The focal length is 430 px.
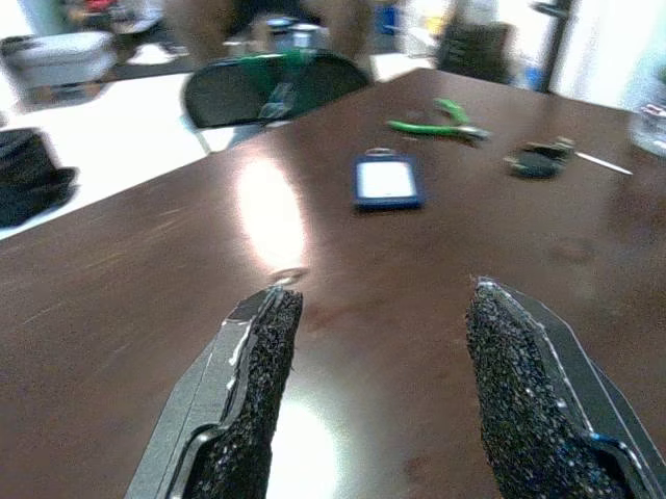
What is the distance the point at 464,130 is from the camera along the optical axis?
1.654 ft

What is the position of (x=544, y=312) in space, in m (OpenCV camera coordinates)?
(0.042, 0.013, 0.084)

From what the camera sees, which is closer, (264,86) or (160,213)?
(160,213)

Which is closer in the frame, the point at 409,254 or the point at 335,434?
the point at 335,434

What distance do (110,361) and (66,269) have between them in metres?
0.130

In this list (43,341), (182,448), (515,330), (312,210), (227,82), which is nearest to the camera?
(182,448)

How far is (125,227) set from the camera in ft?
1.335

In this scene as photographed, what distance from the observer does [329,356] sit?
0.880 feet

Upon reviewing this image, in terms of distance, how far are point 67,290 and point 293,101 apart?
63.1 cm

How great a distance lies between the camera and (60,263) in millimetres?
369

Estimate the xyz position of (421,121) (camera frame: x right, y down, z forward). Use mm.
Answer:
(112, -166, 547)

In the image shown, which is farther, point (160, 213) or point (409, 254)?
point (160, 213)

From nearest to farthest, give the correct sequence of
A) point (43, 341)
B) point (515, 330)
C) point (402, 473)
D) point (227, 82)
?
point (515, 330) < point (402, 473) < point (43, 341) < point (227, 82)

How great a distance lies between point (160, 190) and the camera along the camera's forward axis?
0.460 m

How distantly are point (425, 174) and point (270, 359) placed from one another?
385 millimetres

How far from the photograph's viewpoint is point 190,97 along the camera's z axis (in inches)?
34.11

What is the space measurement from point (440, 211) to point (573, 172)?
154 mm

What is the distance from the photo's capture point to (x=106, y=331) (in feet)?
0.982

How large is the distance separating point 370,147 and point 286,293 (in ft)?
1.387

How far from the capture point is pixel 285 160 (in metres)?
0.494

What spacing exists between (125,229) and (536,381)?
1.350 feet

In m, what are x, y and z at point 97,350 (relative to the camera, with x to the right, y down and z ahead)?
(-0.162, 0.070, 0.285)

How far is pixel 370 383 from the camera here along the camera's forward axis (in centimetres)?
25.0
